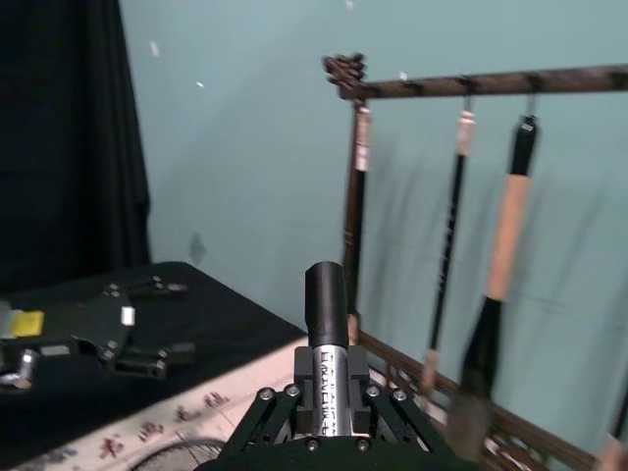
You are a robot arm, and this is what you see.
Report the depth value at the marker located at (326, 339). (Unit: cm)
Maybe 15.9 centimetres.

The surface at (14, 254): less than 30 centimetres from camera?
no

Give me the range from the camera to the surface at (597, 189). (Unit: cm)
The surface at (597, 189) sits about 31.1 centimetres away.

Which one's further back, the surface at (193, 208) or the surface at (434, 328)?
The surface at (193, 208) is further away.

